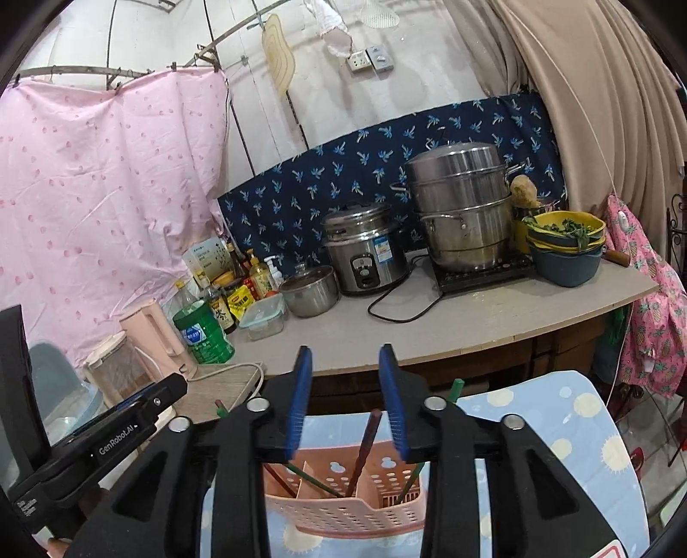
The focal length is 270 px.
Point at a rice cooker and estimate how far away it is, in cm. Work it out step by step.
Location: (363, 245)
Edge pixels: (329, 256), (399, 241)
Size in pixels = √((399 − 329)² + (256 − 241)²) = 72 px
Actual size ≈ 22.1 cm
Distance from the camera = focal length × actual size / size in pixels = 270 × 22.1 / 72 = 82.9 cm
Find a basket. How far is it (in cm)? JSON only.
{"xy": [370, 514], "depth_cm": 19.4}
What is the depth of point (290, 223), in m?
1.087
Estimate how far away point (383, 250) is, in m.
0.765
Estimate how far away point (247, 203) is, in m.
1.067
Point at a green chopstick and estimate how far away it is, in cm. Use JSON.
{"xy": [456, 388], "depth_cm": 19.3}
